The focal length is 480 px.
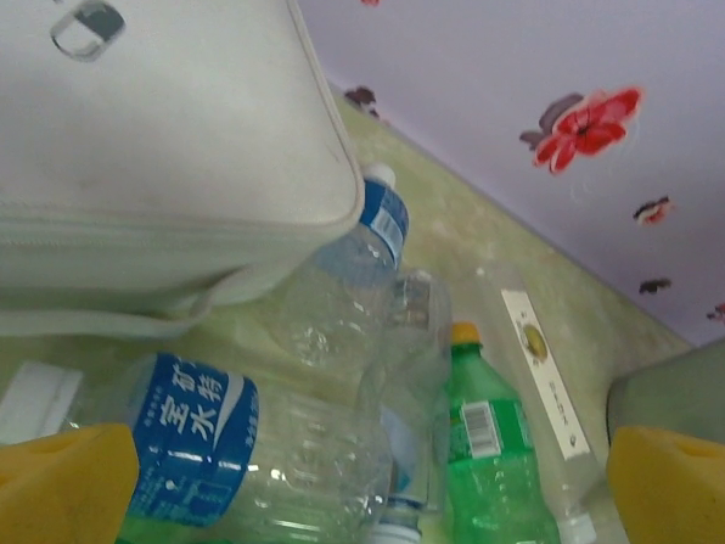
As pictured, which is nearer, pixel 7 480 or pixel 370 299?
pixel 7 480

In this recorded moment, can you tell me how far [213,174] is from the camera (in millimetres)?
203

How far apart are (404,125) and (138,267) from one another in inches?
15.14

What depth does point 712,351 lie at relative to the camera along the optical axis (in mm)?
435

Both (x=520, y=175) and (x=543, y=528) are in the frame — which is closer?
(x=543, y=528)

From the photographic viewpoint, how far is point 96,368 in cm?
22.7

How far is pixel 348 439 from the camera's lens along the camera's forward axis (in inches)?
8.72

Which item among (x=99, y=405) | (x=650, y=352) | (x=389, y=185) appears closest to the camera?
(x=99, y=405)

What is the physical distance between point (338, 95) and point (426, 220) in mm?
154

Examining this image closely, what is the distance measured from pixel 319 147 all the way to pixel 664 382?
410 millimetres

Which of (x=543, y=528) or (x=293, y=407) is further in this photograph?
(x=543, y=528)

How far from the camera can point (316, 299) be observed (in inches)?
10.37

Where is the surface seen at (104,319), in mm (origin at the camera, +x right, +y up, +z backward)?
(-106, -19, -195)

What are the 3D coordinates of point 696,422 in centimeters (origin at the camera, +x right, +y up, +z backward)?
(28.4, -12.8, -40.2)

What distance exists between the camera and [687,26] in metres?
0.408

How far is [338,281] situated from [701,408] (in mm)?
351

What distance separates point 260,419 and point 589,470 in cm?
24.4

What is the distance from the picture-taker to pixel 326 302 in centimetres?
26.1

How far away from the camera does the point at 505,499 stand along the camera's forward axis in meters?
0.274

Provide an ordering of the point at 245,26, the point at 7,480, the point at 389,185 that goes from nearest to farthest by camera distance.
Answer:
the point at 7,480, the point at 245,26, the point at 389,185

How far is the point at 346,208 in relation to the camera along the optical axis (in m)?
0.241

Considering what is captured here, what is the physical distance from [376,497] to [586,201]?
0.471 metres

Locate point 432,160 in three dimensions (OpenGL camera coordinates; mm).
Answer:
(78, 126, -536)
